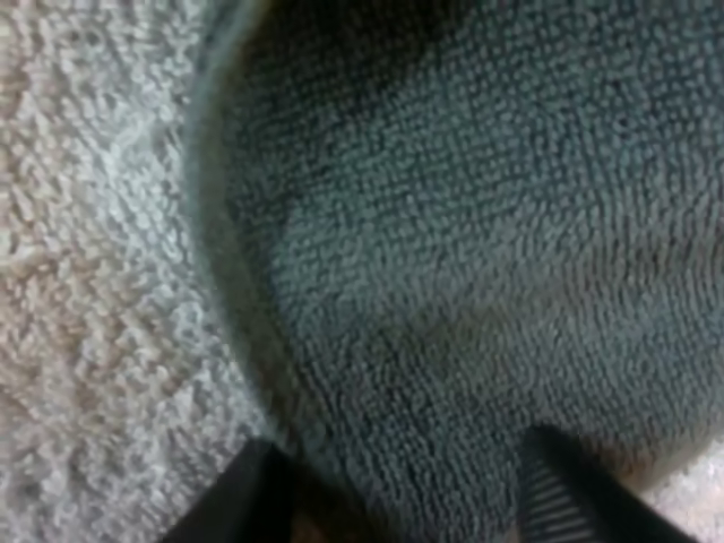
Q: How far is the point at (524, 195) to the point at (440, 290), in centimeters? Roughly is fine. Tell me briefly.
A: The 3D distance between the point at (524, 195) and the point at (440, 290) comes to 2 cm.
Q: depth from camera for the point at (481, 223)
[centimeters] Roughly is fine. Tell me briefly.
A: Along the camera's viewing axis, the point at (481, 223) is 10 cm out.
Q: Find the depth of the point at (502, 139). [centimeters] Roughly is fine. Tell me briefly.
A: Relative to the camera, the point at (502, 139) sits at a depth of 10 cm.
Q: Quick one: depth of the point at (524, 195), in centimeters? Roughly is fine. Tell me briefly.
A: Looking through the camera, the point at (524, 195) is about 10 cm away.
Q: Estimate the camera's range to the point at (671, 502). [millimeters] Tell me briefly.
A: The depth of the point at (671, 502) is 112 mm.
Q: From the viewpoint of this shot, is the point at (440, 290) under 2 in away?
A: No
